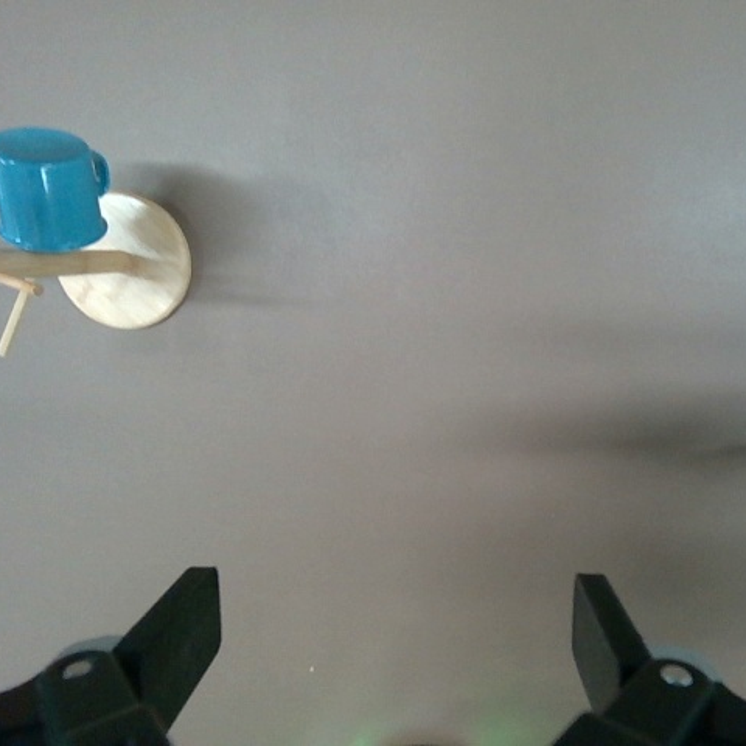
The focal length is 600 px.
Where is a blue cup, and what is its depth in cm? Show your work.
Position in the image: (48, 177)
Edge pixels: (50, 129), (50, 250)
Size in the image = 250 − 129 = 121 px
Real size ≈ 8.8 cm
Distance from the camera = focal length × real size ÷ size in the image = 600 × 8.8 ÷ 121 = 43.6 cm
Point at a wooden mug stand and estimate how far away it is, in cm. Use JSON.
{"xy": [125, 280], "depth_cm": 58.3}
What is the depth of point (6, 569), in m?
0.66
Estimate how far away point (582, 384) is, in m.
0.61
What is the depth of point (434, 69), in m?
0.55
